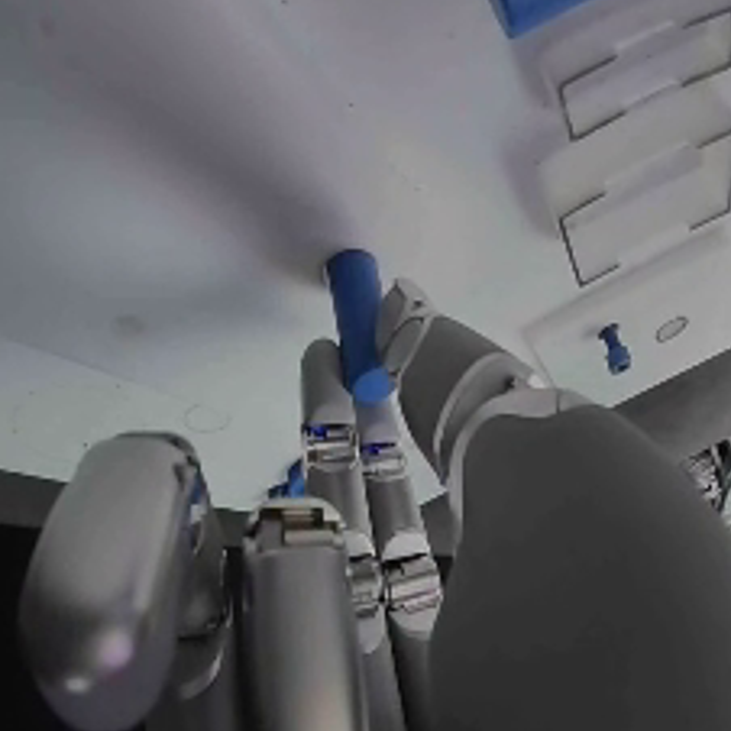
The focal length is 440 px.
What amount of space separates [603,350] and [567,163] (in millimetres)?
138

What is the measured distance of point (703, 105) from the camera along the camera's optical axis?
99 mm

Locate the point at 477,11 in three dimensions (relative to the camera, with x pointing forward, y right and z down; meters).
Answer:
(0.097, 0.023, -0.072)

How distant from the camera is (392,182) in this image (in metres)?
0.134

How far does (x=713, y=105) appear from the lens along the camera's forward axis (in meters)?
0.098

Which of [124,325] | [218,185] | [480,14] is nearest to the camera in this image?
[480,14]

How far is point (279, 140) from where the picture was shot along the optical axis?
0.117 m

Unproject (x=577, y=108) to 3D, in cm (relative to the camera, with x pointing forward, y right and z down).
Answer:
(10.6, 5.4, -6.0)

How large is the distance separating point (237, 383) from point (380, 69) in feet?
0.405

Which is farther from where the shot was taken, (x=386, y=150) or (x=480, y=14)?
(x=386, y=150)

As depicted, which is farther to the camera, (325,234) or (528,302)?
(528,302)

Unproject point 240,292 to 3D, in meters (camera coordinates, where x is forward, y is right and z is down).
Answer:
(0.155, -0.044, -0.021)

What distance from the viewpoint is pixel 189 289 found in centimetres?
14.7

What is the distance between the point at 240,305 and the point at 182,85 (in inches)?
2.78

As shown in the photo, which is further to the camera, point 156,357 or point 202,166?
point 156,357

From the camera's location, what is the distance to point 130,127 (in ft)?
0.337

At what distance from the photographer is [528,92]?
11.5 cm

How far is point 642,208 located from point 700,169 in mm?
23

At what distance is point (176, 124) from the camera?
0.106 m

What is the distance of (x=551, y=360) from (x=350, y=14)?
0.181 metres

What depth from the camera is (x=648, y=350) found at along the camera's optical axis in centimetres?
24.1

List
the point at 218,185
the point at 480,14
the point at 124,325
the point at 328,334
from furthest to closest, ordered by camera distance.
the point at 328,334
the point at 124,325
the point at 218,185
the point at 480,14

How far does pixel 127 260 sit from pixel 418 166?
3.59 inches
